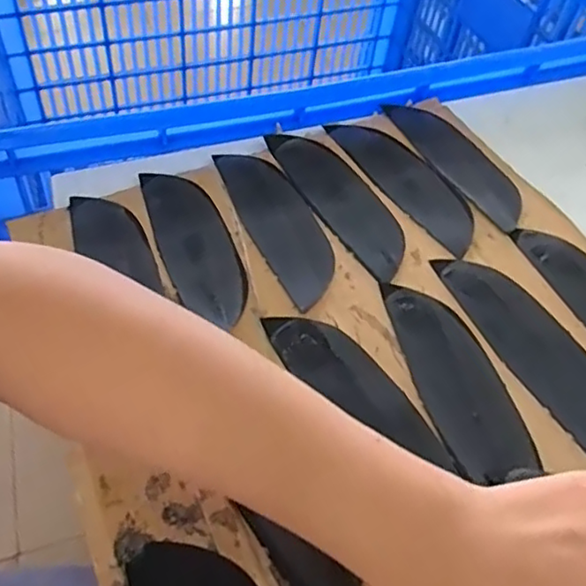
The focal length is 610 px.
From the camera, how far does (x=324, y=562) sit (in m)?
0.30

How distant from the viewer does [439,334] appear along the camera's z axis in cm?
37.8

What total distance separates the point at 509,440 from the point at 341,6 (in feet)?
2.61

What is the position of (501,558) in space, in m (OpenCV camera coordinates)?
(0.071, 0.090, 0.241)

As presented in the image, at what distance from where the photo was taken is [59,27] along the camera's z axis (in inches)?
31.10

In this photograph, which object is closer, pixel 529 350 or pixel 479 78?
pixel 529 350

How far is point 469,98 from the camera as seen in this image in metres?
0.53

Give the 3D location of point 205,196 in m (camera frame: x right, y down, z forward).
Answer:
(-0.062, -0.068, 0.419)

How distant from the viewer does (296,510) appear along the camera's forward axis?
0.24 metres

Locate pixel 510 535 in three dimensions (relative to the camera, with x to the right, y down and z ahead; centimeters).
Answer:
(7.7, 8.4, 24.7)

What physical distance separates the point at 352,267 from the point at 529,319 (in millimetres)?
109

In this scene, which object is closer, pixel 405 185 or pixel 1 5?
pixel 405 185

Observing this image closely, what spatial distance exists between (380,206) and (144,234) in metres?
0.16

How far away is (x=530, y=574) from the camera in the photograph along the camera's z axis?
238mm

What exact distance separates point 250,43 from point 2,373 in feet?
2.66

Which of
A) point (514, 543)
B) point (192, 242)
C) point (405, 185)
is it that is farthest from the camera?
point (405, 185)

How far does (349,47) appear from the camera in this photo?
1.00 meters

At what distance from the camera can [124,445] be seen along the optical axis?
0.817ft

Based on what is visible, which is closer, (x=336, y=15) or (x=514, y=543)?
(x=514, y=543)

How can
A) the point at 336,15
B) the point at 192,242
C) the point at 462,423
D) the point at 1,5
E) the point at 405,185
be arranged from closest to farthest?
the point at 462,423, the point at 192,242, the point at 405,185, the point at 1,5, the point at 336,15

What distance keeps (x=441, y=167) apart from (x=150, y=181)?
0.22 metres

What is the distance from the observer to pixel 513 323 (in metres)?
0.39

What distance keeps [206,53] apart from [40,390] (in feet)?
2.55
